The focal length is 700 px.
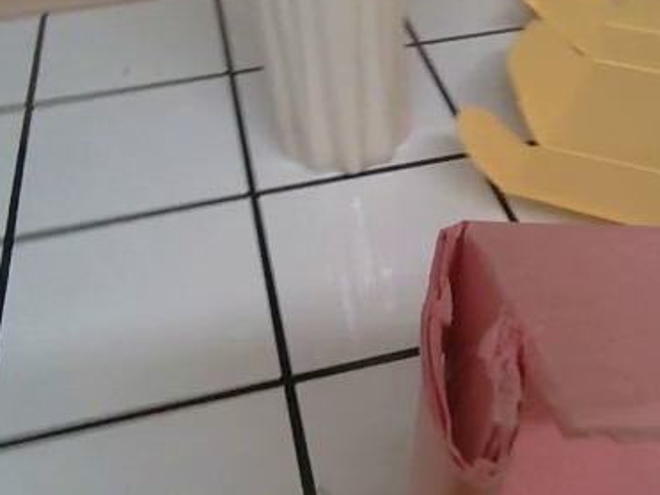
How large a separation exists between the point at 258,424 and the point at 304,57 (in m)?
0.138

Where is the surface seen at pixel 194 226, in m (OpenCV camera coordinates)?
(-0.054, -0.008, 0.297)

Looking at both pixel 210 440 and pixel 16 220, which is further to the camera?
pixel 16 220

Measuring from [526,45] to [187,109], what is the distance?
0.537 feet

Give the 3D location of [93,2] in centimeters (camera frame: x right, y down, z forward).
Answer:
(-14.0, -14.6, 45.6)

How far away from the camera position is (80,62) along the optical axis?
400mm

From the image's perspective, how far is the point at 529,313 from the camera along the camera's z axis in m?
0.064

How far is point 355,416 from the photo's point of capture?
0.729 ft

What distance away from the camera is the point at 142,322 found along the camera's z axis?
26.2cm

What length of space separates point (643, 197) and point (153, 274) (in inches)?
7.44

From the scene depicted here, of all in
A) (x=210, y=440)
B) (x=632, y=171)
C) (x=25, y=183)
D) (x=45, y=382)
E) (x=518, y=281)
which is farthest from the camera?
(x=25, y=183)

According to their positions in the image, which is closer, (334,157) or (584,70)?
(334,157)

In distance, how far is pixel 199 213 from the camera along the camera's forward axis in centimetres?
30.2

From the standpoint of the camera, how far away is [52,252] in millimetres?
294

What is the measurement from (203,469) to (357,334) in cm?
6.9

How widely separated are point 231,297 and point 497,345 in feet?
0.693

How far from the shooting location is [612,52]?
361mm

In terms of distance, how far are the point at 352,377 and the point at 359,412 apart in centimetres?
1.4

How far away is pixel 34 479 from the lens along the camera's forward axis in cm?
21.9

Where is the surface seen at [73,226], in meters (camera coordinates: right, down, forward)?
(-0.104, -0.008, 0.304)

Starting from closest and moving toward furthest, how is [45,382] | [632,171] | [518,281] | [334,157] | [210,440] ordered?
1. [518,281]
2. [210,440]
3. [45,382]
4. [632,171]
5. [334,157]

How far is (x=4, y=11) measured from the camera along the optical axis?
45.6 centimetres

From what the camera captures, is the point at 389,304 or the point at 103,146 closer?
the point at 389,304
